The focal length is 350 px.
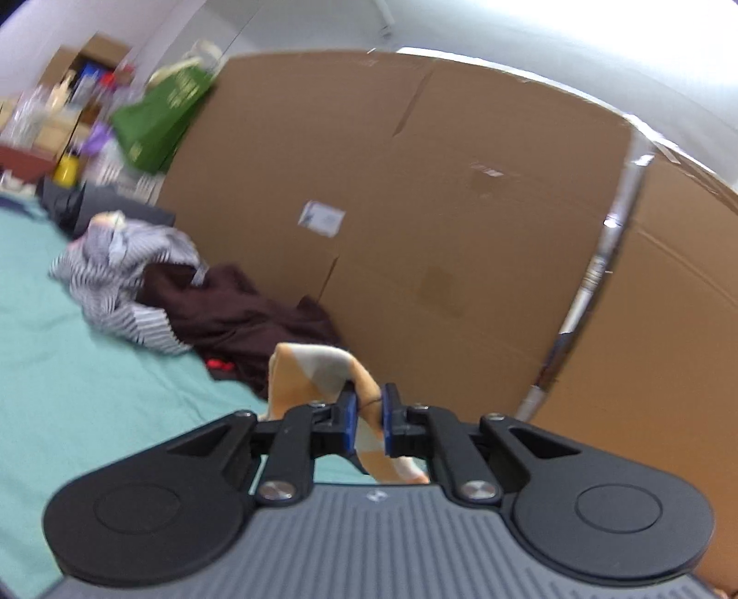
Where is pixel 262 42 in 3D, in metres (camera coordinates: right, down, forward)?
(-0.746, -1.692, 1.621)

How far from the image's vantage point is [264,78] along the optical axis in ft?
2.29

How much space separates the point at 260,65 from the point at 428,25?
3.457 feet

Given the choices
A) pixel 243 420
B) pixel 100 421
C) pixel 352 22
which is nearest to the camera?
pixel 243 420

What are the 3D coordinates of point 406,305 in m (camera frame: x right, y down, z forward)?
(0.041, -0.001, 0.517)

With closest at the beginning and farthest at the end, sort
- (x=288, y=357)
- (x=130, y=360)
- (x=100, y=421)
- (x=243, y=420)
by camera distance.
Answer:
(x=243, y=420) → (x=288, y=357) → (x=100, y=421) → (x=130, y=360)

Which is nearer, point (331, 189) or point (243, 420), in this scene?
point (243, 420)

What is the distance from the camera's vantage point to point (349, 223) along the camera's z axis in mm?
565

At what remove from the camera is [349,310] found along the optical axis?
557 mm

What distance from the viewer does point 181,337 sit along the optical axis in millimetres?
355

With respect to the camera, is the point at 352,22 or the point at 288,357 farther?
the point at 352,22

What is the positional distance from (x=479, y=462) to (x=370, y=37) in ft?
6.89

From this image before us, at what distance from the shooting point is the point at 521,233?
445 millimetres

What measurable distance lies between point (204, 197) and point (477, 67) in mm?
675

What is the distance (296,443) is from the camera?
80 mm

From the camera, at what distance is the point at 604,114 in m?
0.37

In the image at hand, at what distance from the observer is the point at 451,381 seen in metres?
0.48

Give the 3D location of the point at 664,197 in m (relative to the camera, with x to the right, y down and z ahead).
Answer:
(0.396, -0.151, 0.334)

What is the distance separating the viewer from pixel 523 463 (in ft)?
0.22

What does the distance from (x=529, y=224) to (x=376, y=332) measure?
28.1 cm

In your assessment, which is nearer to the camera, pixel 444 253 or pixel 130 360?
pixel 130 360

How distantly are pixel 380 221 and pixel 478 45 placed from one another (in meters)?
1.39

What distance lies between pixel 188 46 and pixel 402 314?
5.490 ft
